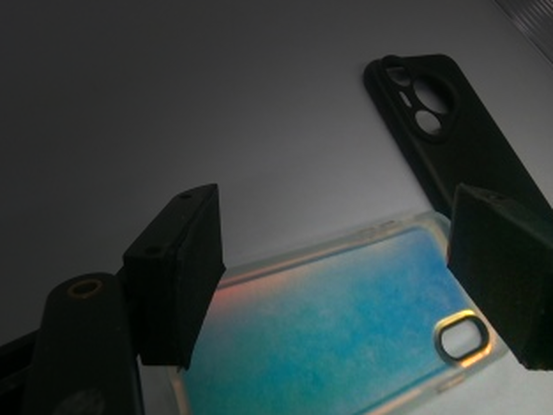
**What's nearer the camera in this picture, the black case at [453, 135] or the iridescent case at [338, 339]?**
iridescent case

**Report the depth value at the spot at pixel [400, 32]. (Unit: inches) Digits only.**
10.4

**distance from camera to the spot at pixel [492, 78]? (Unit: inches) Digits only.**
10.8

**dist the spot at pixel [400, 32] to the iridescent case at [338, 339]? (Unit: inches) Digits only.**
8.5

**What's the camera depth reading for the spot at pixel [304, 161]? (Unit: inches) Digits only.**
7.6

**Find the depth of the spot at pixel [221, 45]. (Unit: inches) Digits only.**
8.3

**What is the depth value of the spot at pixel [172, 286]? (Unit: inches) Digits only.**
2.9

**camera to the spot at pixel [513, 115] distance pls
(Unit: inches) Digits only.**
10.4

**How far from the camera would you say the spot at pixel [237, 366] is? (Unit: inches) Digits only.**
5.7

